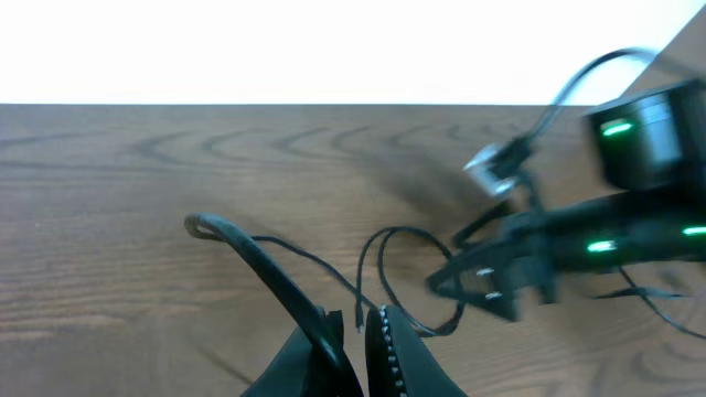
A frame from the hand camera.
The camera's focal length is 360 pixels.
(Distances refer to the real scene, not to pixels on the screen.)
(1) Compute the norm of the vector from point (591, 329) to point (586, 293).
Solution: 5.7cm
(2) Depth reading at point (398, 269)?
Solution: 49.1cm
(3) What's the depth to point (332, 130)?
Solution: 63.0cm
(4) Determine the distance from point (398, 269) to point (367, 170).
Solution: 18.0cm
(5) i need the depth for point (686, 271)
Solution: 62.6cm
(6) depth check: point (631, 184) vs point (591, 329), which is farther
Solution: point (591, 329)
